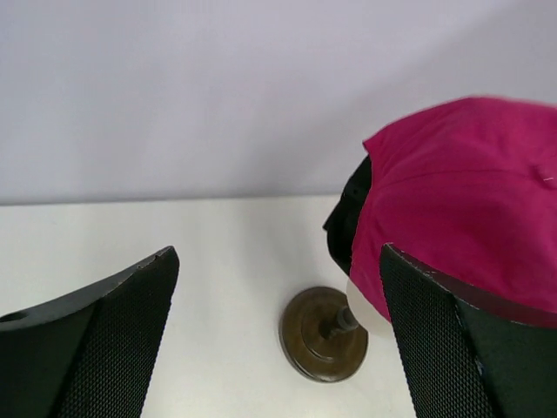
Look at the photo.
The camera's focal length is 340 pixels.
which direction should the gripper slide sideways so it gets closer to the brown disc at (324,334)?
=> right
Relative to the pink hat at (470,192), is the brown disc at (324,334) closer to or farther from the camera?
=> farther
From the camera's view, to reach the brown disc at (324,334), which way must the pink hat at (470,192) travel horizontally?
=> left
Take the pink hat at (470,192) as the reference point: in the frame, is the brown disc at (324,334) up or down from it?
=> down
